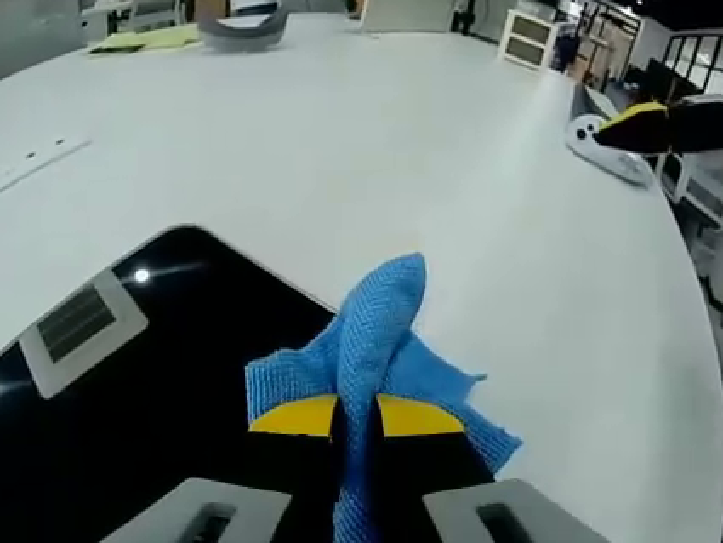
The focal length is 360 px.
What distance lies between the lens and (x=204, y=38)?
48.0 centimetres

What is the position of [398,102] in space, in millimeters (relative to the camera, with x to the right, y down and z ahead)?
(48, -205, 404)

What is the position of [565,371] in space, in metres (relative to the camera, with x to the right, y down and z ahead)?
(0.110, 0.056, 0.167)

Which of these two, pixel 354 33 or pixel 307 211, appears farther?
pixel 354 33

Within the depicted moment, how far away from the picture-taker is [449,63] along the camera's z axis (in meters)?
0.678

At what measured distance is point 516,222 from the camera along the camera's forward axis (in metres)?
0.258

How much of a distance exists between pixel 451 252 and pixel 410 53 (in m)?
0.656

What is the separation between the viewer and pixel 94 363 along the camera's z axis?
11.9 cm

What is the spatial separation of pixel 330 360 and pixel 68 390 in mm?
113

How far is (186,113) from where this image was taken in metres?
0.304

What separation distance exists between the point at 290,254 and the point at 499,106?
460 mm

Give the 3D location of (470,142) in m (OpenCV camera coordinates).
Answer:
(0.117, -0.135, 0.352)

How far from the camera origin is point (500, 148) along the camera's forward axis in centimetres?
35.8

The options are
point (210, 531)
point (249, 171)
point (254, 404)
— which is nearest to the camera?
point (210, 531)

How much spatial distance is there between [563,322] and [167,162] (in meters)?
0.298

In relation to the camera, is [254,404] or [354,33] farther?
[354,33]

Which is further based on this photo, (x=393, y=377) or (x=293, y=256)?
(x=293, y=256)

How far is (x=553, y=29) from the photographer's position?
87.2 centimetres

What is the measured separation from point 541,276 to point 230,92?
0.368m

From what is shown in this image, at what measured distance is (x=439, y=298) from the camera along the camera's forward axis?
19.1 cm

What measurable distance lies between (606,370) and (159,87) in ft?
1.708

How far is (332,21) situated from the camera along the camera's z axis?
0.938 metres

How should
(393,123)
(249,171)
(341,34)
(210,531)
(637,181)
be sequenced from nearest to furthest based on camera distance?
(210,531), (249,171), (393,123), (637,181), (341,34)
